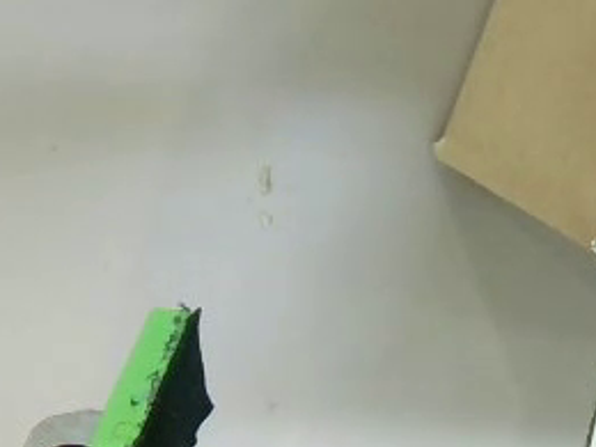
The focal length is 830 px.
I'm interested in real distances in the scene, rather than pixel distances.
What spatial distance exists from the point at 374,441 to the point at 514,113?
156 millimetres

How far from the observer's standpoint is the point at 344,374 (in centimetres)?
32.1

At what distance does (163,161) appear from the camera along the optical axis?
27.1 centimetres

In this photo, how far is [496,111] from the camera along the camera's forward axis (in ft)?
0.87

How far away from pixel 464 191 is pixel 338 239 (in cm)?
5.2

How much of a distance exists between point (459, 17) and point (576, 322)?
14.8 cm

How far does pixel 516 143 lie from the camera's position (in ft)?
0.81

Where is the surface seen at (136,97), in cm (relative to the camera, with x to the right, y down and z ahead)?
(-5.2, -4.0, 26.1)

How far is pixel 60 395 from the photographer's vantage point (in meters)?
0.29

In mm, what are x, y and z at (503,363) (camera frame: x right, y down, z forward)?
(86, 60, 343)

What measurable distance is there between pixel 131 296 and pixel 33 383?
0.05 m

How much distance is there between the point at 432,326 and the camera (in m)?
0.32

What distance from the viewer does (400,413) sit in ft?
1.10

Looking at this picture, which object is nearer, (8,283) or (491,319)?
(8,283)

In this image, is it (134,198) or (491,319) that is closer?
(134,198)

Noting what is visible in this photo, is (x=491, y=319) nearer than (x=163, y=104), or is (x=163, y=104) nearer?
(x=163, y=104)

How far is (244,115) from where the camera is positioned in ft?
0.90

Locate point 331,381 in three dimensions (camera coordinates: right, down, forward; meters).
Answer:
(0.012, 0.062, 0.320)

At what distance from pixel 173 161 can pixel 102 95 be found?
0.107 feet

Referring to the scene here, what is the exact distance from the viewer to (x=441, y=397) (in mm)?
339

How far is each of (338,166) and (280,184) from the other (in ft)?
0.07
